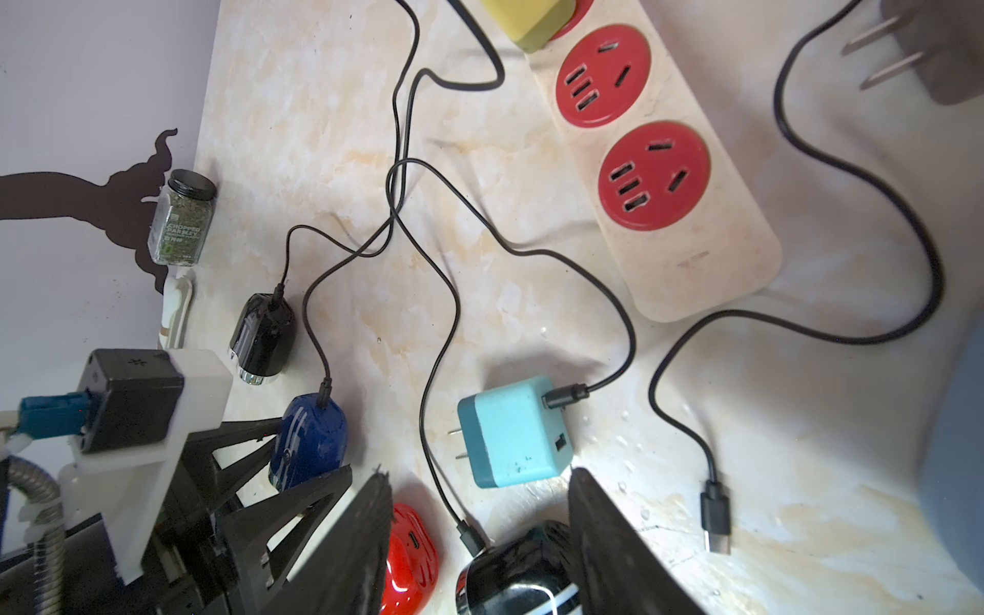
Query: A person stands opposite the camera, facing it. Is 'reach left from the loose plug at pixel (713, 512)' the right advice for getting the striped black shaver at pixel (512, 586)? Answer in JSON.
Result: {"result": "no"}
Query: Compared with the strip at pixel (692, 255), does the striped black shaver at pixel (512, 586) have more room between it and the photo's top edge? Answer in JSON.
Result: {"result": "yes"}
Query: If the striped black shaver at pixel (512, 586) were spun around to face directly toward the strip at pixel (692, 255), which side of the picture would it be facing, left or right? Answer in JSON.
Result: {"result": "right"}
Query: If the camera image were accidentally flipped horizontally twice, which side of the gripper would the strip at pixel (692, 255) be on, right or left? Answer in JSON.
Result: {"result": "right"}
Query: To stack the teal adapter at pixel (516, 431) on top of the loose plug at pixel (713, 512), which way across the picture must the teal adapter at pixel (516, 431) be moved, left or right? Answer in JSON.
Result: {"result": "right"}
